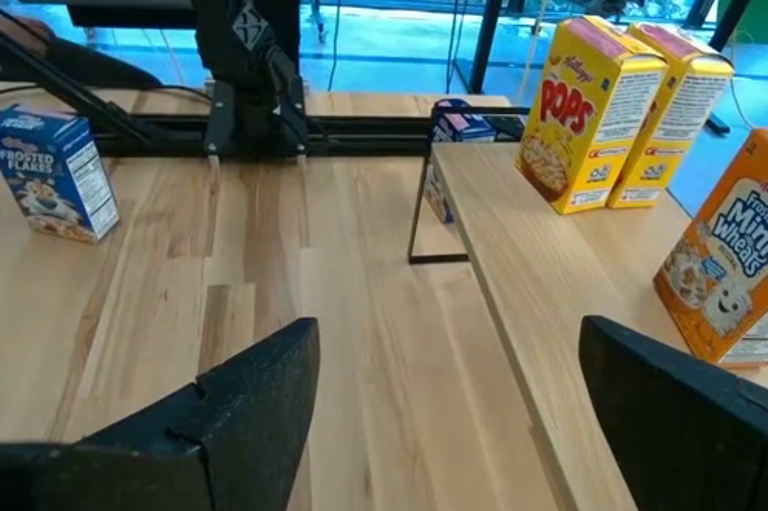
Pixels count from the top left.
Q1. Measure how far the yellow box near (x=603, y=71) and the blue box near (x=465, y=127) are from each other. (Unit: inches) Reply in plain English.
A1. Measured point to point, the yellow box near (x=603, y=71) and the blue box near (x=465, y=127) are 8.4 inches apart.

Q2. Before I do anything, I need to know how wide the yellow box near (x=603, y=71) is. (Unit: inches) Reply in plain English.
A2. In reality, the yellow box near (x=603, y=71) is 3.0 inches wide.

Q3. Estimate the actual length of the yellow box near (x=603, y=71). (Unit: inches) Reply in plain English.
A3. The longest visible dimension of the yellow box near (x=603, y=71) is 5.0 inches.

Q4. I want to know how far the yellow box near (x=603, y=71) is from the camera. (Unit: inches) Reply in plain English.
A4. The distance between the lens and the yellow box near (x=603, y=71) is 12.5 inches.

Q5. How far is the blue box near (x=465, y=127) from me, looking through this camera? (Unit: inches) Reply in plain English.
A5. The distance from the camera to the blue box near (x=465, y=127) is 20.5 inches.

